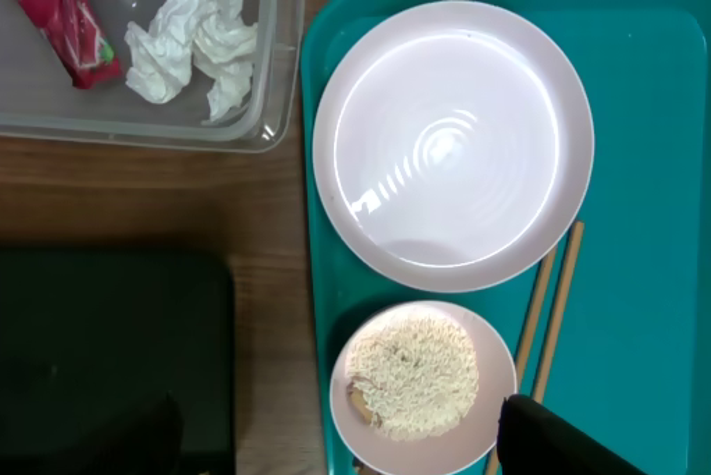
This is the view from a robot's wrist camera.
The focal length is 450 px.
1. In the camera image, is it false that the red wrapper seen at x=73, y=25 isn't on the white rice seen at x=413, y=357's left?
yes
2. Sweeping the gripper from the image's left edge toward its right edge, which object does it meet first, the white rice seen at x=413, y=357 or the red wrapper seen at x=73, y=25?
the red wrapper
